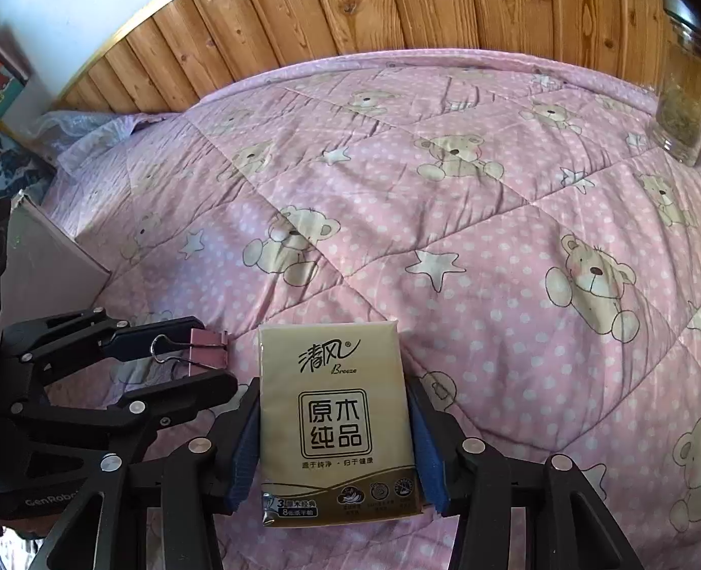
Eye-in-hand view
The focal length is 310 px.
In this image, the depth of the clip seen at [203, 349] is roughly 145 mm.
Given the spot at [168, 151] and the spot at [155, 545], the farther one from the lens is the spot at [168, 151].
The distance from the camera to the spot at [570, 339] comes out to 113 mm.
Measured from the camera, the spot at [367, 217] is 181 mm away.
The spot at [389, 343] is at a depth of 112 mm.
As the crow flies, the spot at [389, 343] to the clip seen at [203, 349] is 96 mm.
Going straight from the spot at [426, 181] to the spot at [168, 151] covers 355 mm.
